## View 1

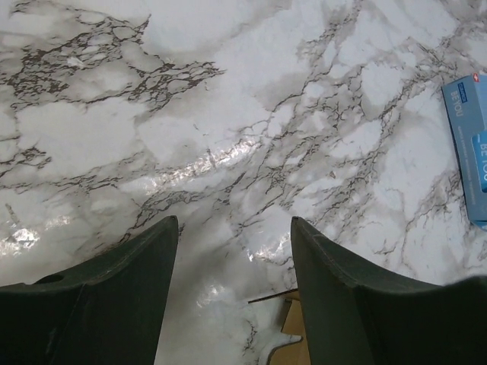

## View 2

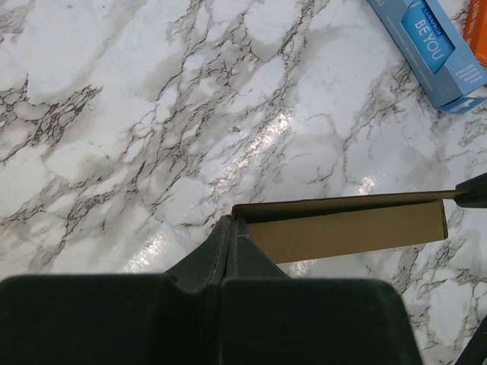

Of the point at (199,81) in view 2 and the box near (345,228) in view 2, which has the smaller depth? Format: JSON {"result": "box near (345,228) in view 2"}
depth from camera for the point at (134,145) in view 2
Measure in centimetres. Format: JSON {"result_cm": 24}
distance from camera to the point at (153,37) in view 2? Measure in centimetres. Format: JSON {"result_cm": 26}
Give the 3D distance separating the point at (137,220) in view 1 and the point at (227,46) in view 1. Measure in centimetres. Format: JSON {"result_cm": 14}
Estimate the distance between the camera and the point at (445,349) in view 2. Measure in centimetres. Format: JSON {"result_cm": 25}
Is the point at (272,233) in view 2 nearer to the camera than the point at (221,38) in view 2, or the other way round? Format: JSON {"result": "point at (272,233) in view 2"}
